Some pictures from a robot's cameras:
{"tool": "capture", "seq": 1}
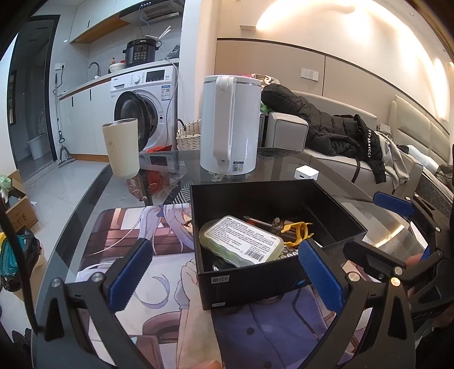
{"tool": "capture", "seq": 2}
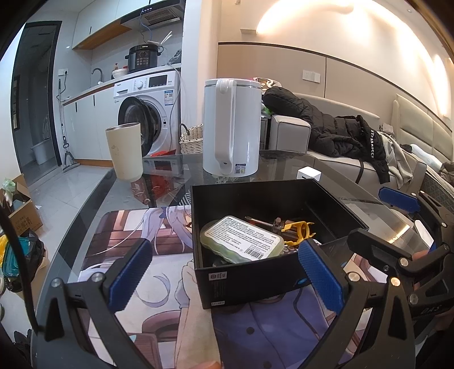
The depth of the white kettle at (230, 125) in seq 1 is 295 mm.
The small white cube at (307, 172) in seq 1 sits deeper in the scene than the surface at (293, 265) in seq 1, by 264 mm.
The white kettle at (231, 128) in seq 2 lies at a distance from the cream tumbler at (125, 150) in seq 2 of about 227 mm.
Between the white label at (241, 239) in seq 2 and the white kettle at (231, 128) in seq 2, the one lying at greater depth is the white kettle.
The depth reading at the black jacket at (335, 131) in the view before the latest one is 972 mm.
